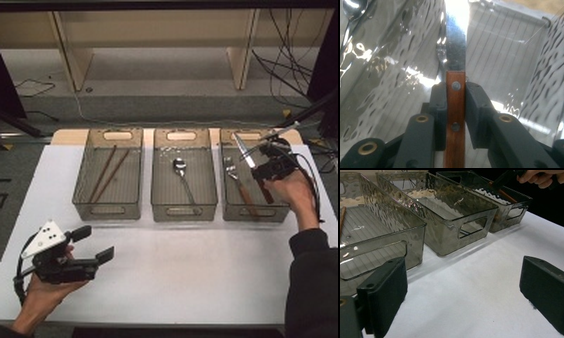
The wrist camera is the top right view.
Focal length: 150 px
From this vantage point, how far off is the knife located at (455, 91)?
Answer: around 87 millimeters
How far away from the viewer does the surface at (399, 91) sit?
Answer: around 188 millimeters
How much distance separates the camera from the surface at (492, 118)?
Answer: around 71 millimeters
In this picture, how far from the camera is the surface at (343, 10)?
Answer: around 218 millimeters
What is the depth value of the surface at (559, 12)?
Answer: around 206 millimeters
